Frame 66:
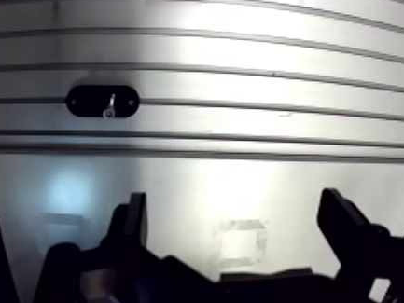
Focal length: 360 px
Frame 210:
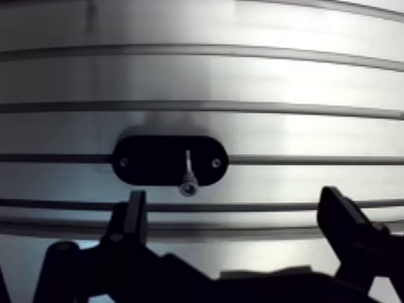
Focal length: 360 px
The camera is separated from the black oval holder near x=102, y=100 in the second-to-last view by 481 mm.
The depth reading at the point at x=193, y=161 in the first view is 535 mm.
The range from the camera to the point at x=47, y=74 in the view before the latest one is 469 mm.
